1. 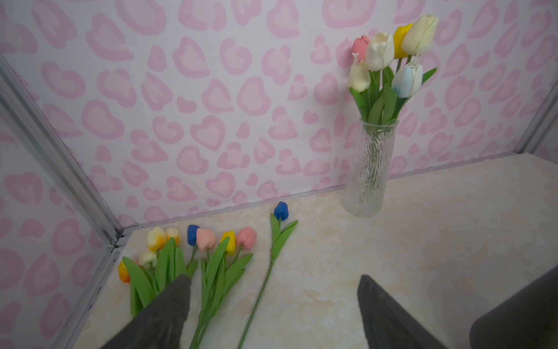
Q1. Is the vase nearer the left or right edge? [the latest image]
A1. Right

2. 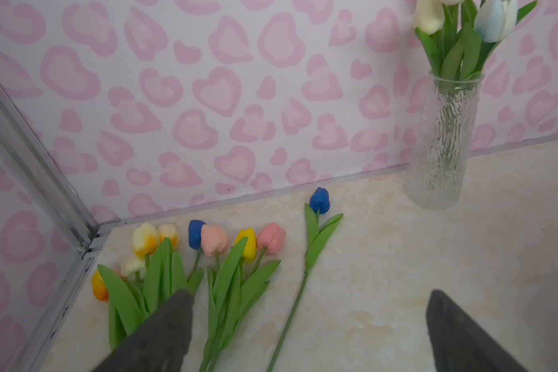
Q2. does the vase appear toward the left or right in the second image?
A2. Right

